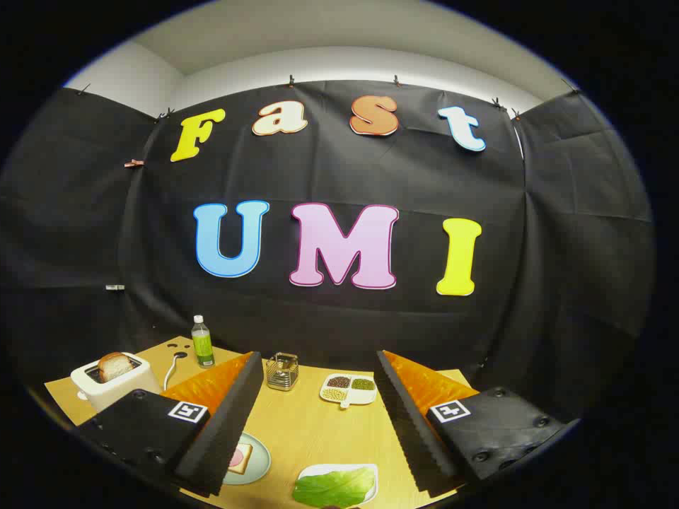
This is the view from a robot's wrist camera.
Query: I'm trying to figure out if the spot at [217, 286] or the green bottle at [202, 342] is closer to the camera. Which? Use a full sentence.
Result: Looking at the spot at [217, 286] and the green bottle at [202, 342], the camera sits closer to the green bottle at [202, 342].
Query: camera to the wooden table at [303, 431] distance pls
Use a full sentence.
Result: The camera depth at the wooden table at [303, 431] is 38.0 cm.
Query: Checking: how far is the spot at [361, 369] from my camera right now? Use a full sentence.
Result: Relative to the camera, the spot at [361, 369] sits at a depth of 77.9 cm.
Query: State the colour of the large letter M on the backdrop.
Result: Light purple with a darker outline
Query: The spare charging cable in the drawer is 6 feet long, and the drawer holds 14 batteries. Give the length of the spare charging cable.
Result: 6 feet
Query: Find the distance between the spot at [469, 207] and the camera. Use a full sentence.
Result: Looking through the camera, the spot at [469, 207] is about 76.7 cm away.
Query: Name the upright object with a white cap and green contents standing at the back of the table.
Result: It is a bottle.
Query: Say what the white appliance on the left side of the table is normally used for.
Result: It is used for toasting slices of bread.
